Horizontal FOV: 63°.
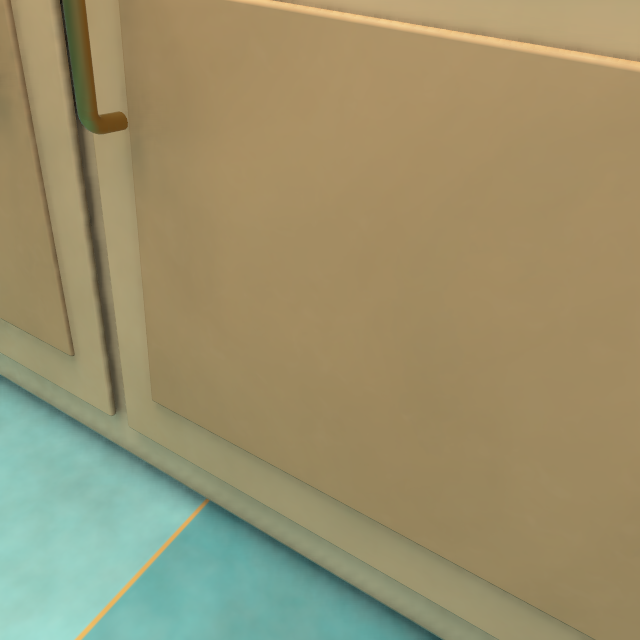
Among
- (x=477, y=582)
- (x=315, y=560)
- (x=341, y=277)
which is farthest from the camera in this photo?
(x=315, y=560)

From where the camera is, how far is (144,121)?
0.49m

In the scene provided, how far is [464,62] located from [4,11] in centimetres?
46.3

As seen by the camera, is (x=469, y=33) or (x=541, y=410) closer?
(x=469, y=33)

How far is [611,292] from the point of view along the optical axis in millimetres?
354

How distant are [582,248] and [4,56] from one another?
585 millimetres

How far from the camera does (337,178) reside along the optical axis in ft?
1.37

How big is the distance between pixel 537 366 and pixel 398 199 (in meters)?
0.17

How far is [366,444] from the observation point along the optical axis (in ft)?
1.75

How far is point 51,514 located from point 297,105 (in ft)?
2.18

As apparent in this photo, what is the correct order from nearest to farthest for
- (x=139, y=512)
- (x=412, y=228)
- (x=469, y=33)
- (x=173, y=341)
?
(x=469, y=33) < (x=412, y=228) < (x=173, y=341) < (x=139, y=512)

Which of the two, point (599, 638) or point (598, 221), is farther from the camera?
point (599, 638)

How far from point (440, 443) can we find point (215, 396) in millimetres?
275

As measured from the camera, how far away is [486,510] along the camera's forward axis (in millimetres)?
495

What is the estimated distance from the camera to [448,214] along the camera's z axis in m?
0.39

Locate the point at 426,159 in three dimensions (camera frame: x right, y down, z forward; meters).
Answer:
(0.077, -0.115, 0.376)

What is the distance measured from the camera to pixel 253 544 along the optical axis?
2.430 feet

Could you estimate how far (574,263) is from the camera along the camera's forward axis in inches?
14.09

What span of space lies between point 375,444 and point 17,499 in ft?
1.84

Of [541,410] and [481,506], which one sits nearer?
[541,410]

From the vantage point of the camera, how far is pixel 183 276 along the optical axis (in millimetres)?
558

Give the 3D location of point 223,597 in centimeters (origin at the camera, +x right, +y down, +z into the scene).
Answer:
(-12.4, 35.8, 67.4)

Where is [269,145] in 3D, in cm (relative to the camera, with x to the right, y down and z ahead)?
(-4.2, -14.5, 43.5)
